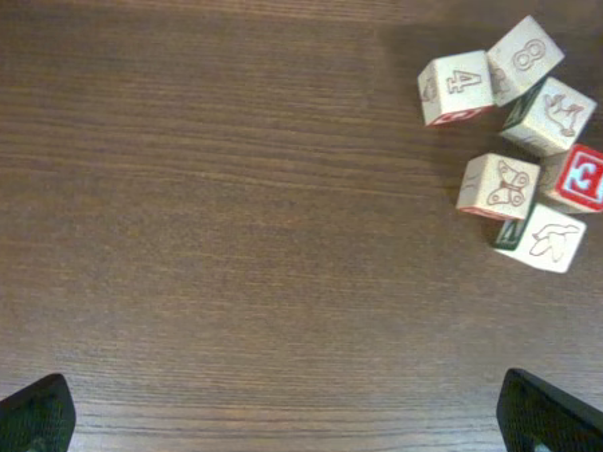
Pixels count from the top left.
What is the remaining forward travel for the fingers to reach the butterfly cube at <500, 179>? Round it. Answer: approximately 16 centimetres
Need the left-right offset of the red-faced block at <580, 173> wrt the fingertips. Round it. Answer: 16 centimetres right
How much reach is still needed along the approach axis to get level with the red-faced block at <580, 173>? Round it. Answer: approximately 16 centimetres
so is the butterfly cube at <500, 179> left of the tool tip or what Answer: no
